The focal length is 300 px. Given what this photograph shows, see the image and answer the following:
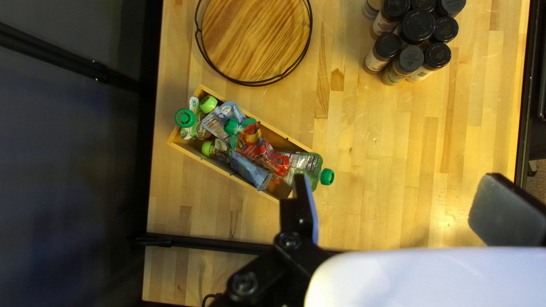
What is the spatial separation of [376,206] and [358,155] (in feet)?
0.377

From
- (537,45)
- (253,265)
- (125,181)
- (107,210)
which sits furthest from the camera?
(125,181)

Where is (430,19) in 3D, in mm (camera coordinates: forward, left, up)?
(497, -265, 233)

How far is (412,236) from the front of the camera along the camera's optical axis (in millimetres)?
626

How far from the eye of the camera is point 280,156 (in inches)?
21.71

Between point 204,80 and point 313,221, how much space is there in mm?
608

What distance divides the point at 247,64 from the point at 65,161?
432mm

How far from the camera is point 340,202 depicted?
63.9 centimetres

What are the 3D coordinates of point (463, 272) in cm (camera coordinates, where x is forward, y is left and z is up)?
(7.3, -4.7, -2.8)

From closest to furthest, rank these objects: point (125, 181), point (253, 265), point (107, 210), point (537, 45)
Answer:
point (253, 265) < point (537, 45) < point (107, 210) < point (125, 181)

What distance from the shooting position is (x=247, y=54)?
63.1 centimetres

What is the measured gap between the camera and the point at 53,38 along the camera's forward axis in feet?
1.966

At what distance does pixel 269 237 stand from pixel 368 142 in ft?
0.969

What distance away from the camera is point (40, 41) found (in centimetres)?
56.3

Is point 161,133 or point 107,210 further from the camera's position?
point 107,210

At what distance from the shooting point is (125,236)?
0.832 m

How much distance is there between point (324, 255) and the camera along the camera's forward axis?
96 mm

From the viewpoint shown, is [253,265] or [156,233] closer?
[253,265]

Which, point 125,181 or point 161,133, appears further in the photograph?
point 125,181

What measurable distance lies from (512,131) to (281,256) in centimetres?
70.6

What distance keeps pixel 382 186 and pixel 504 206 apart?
20.37 inches

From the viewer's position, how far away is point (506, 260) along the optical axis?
0.251ft

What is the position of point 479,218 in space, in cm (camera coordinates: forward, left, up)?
(14.7, -10.2, -2.9)
